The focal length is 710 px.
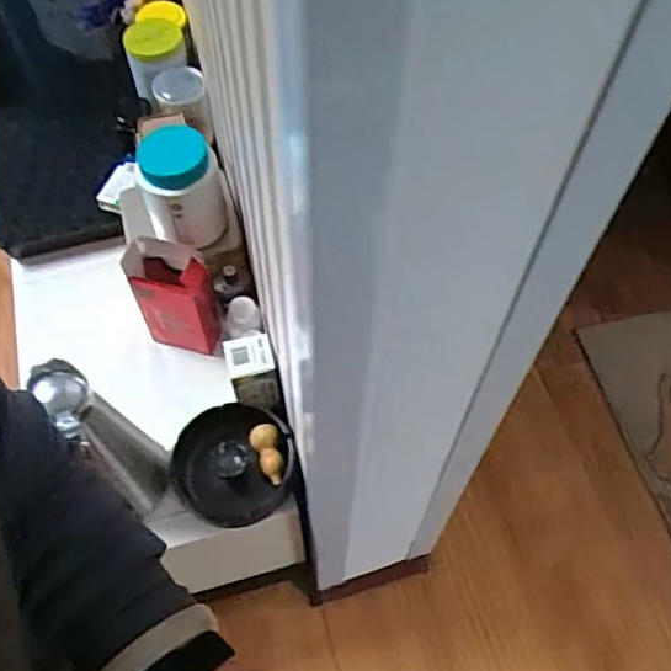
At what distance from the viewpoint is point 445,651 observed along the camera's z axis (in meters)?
1.29

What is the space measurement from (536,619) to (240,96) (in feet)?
3.52

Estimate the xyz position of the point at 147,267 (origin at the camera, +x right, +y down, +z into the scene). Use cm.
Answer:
(-27.9, -10.0, 105.4)

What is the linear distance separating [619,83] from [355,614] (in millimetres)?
1153

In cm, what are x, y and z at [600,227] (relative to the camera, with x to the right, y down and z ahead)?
(18.6, -7.6, 50.8)

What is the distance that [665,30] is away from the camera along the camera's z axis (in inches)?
14.43

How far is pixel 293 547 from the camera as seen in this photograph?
129.0cm

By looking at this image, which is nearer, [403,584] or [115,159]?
[115,159]

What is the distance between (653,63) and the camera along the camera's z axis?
386 mm

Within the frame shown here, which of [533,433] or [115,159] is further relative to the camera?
[533,433]

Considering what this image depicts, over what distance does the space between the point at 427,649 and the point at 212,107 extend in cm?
104.0

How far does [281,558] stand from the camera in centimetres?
129.4

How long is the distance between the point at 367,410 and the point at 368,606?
0.40 m

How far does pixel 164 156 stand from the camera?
101.2 cm

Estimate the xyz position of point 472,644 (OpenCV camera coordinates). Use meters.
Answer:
(0.253, 0.572, 1.306)

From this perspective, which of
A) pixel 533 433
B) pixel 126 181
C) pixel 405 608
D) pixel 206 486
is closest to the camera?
pixel 206 486

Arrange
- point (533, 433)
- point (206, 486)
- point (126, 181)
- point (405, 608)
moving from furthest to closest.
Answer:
point (533, 433) → point (405, 608) → point (126, 181) → point (206, 486)

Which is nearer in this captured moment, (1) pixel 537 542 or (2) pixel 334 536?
(2) pixel 334 536

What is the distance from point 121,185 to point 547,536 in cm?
104.0

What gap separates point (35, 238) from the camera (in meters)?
1.23

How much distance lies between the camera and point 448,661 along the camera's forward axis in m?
1.28

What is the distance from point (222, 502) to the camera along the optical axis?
99.6 cm

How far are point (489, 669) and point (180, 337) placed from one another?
819 millimetres
